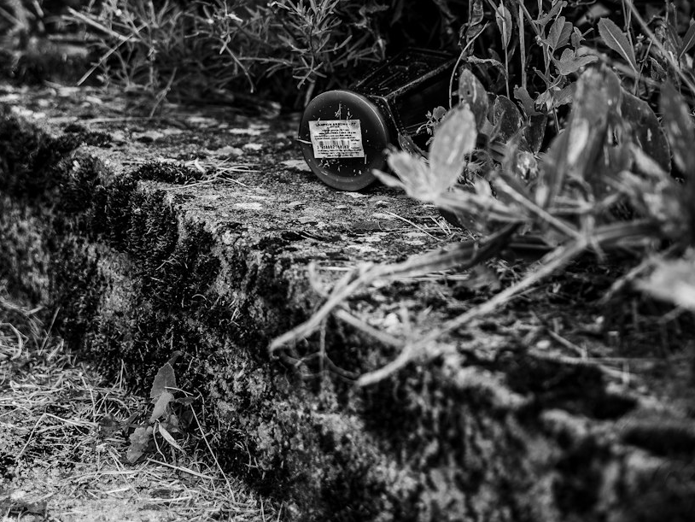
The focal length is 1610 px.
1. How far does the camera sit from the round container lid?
Approx. 0.612 metres
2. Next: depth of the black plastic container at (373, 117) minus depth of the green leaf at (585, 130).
Approx. 0.098 metres
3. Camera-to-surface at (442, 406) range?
Approx. 0.486 metres
